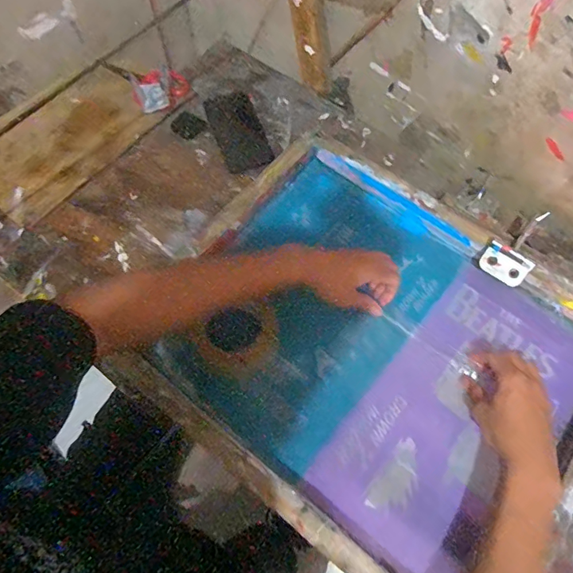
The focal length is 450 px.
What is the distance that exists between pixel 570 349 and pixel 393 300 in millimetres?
247

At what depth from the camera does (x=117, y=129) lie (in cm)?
73.3

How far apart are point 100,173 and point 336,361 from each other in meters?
0.462

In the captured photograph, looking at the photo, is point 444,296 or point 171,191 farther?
point 171,191

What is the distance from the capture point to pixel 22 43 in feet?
2.480

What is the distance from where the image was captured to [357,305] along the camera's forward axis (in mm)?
588

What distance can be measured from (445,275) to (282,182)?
0.269m

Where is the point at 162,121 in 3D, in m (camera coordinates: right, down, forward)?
(-0.198, -0.265, 0.734)

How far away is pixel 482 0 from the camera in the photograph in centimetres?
54.3

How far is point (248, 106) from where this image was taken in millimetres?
759

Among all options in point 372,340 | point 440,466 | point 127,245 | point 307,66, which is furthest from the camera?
point 307,66

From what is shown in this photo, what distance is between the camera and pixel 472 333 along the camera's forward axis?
0.581 metres

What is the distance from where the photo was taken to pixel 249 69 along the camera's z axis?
79.1 centimetres

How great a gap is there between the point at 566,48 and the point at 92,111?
692mm

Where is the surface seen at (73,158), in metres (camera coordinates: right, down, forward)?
(-0.331, -0.198, 0.713)

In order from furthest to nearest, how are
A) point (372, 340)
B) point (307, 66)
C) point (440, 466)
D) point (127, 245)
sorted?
point (307, 66) > point (127, 245) > point (372, 340) > point (440, 466)

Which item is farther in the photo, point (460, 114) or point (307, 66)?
point (307, 66)

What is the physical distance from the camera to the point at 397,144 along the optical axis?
75.9 centimetres

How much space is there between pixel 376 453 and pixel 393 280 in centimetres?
22.3

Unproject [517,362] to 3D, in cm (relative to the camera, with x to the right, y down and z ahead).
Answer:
(29.9, 9.8, 56.3)

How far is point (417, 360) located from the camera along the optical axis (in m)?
0.573

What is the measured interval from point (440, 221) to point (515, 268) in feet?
0.395
